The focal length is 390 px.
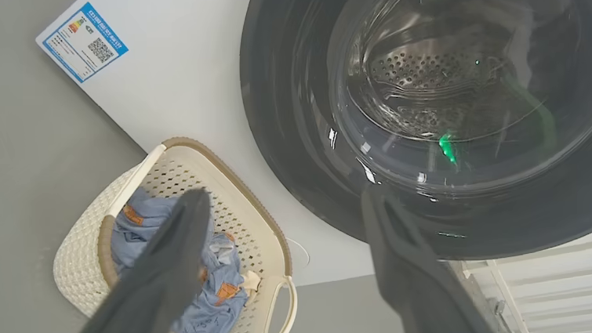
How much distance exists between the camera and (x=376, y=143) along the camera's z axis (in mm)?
508

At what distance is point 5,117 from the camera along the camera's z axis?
43.3 cm

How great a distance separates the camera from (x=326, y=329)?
35.16 inches

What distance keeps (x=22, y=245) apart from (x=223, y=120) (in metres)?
0.259

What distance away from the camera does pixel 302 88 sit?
1.362 feet

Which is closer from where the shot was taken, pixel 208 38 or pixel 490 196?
pixel 208 38

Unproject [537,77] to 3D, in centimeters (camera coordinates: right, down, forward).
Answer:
(26.9, -9.9, 41.8)

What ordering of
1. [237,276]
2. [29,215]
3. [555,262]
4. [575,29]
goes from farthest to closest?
1. [555,262]
2. [237,276]
3. [29,215]
4. [575,29]

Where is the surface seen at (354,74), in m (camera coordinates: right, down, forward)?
(0.069, -0.109, 0.451)

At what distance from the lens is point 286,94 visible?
0.417 metres

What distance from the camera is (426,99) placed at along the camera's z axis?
1.577 ft

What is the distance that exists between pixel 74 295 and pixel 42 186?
13.4 cm

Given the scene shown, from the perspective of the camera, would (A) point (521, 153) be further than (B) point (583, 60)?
Yes

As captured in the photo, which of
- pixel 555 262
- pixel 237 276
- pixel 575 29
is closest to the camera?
pixel 575 29

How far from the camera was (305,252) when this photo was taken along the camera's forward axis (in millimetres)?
672

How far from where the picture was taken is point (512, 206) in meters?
0.484

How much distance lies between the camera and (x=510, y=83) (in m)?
0.437

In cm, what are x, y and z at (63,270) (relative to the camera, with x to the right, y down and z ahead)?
(-24.8, 11.1, 42.0)

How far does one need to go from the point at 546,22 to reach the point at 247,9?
0.982 ft

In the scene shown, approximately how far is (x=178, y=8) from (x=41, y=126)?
234mm

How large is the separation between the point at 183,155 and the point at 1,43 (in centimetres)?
25.8

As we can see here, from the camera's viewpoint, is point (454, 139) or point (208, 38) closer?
point (208, 38)

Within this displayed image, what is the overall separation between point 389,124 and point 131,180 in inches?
12.68
